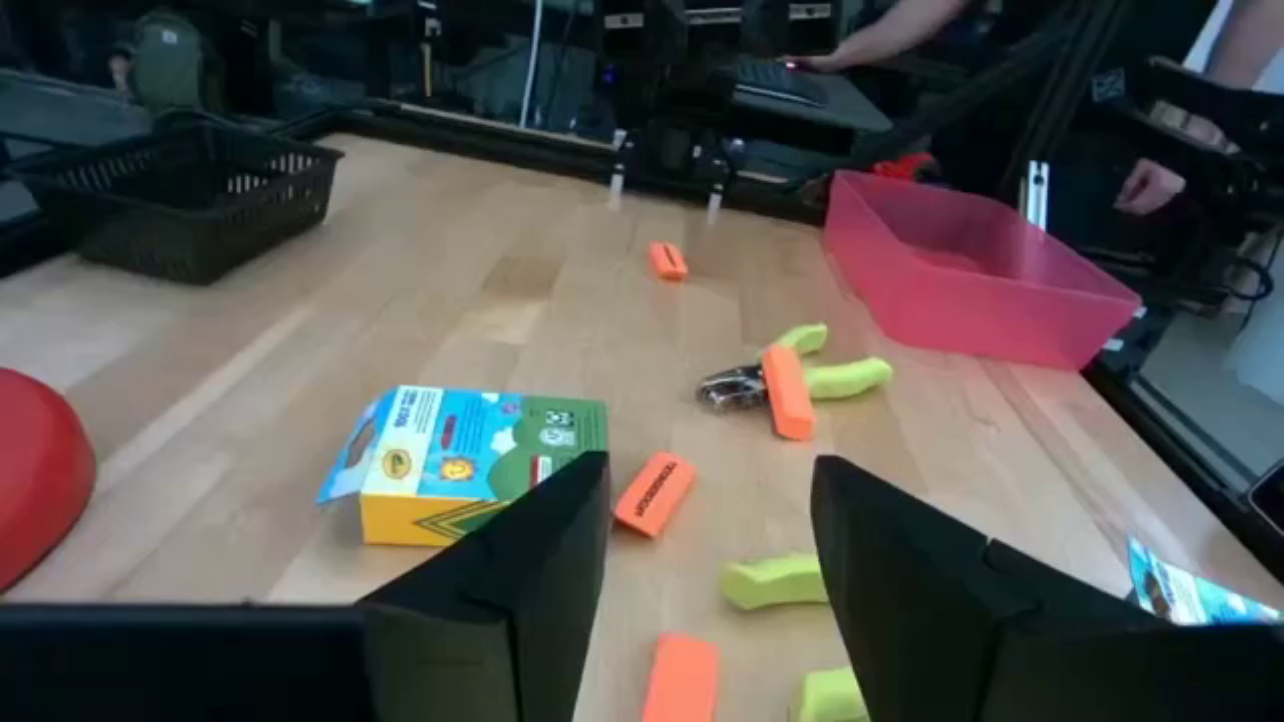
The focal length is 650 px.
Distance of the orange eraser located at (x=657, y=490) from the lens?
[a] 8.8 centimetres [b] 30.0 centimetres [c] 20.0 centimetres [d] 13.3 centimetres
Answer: b
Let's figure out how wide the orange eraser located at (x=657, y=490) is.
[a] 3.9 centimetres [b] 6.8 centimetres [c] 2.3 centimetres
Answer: c
